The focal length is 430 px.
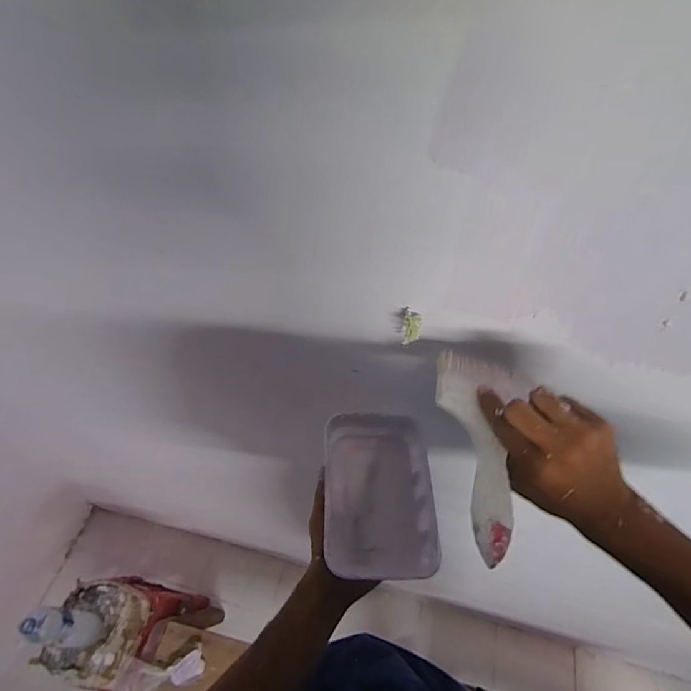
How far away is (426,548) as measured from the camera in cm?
44.7

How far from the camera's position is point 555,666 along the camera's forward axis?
1597 millimetres

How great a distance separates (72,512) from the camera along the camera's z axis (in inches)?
62.33

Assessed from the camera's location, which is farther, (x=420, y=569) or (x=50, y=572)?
(x=50, y=572)

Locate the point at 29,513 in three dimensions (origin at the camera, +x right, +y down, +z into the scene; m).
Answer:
(-1.028, 0.547, 1.403)

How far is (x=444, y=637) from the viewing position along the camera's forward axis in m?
1.613

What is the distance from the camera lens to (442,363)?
1.318 ft

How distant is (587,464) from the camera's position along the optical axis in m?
0.308

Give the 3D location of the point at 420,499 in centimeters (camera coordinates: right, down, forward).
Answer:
(8.4, 17.2, 48.2)

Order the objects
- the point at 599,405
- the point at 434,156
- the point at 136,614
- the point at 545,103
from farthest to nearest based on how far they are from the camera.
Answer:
the point at 136,614
the point at 599,405
the point at 434,156
the point at 545,103

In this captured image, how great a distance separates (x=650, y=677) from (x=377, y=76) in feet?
7.021

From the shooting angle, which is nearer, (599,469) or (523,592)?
(599,469)

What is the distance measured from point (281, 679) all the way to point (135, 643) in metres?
1.065

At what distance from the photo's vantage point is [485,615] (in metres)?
1.632

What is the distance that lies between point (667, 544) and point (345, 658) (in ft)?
1.313

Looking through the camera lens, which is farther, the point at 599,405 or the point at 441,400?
the point at 599,405

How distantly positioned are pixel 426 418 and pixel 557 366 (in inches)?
6.43

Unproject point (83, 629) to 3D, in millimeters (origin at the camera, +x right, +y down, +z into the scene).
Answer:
(-701, 760, 1153)

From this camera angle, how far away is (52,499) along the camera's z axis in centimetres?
142.4

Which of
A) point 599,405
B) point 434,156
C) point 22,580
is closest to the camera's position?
point 434,156

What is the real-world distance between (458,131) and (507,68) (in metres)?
0.042

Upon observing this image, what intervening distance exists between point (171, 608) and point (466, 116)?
157.6 centimetres

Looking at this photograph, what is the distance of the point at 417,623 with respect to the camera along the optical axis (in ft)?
5.321
